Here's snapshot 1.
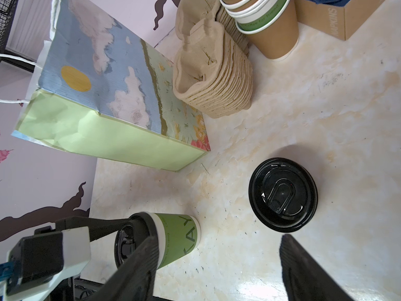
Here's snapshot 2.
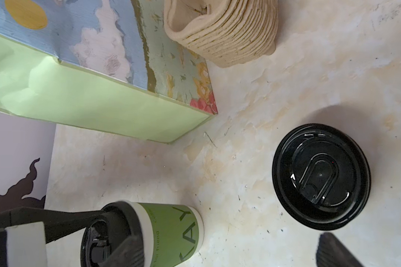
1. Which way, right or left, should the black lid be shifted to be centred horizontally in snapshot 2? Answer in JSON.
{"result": "left"}
